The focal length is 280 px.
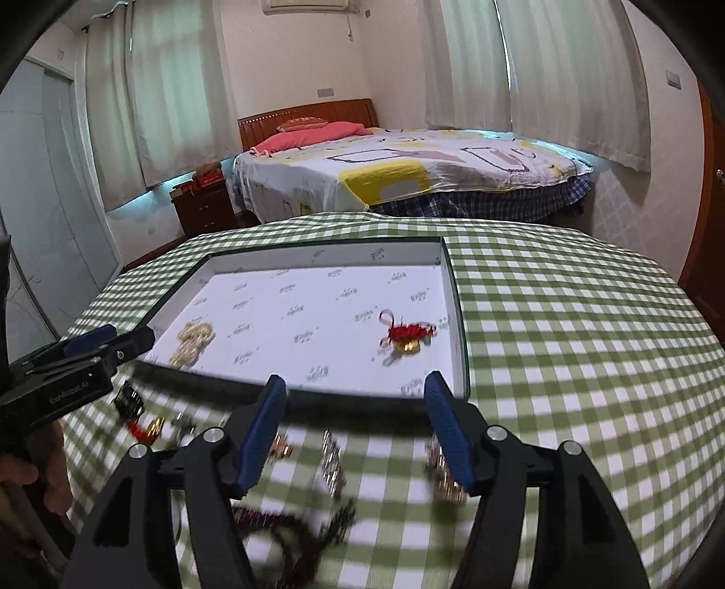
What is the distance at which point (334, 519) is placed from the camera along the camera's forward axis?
4.87 inches

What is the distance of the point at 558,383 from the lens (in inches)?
6.55

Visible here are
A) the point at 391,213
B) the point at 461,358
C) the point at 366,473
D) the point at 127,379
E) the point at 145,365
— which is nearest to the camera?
the point at 366,473

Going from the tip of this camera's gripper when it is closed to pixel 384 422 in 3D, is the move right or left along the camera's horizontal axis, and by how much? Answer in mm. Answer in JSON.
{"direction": "right", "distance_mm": 20}

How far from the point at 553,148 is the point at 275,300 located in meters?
1.692

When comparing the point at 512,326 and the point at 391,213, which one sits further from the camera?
the point at 391,213

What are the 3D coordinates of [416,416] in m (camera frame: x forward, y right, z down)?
(0.163, 0.040, 0.066)

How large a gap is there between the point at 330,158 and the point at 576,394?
0.815 meters

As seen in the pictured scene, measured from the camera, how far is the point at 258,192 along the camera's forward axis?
1.264 metres

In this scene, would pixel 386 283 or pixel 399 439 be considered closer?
pixel 399 439

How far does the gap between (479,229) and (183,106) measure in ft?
8.270

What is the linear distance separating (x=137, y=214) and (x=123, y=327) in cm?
233.1

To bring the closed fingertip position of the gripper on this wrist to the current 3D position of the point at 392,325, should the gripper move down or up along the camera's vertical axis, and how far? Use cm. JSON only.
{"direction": "up", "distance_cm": 2.4}

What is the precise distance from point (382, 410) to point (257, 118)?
103.46 inches

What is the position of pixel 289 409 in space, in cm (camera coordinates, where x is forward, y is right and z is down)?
(18.6, -4.5, 7.0)

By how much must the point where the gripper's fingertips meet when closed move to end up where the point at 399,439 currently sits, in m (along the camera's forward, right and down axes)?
(0.033, 0.029, 0.045)

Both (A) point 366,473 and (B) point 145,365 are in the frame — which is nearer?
(A) point 366,473

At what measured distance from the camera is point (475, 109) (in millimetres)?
1328

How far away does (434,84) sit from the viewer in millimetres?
1482

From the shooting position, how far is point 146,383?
0.224 meters

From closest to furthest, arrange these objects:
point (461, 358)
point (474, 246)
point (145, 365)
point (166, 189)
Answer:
1. point (461, 358)
2. point (145, 365)
3. point (474, 246)
4. point (166, 189)

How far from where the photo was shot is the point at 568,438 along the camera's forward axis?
13.1 centimetres

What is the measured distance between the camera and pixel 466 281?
285 millimetres

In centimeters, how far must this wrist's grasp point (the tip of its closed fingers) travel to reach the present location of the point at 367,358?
9.1

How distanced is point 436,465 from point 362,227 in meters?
0.344

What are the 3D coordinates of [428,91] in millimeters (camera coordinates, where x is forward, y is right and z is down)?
(1583, 579, -1686)

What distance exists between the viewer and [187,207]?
175.8cm
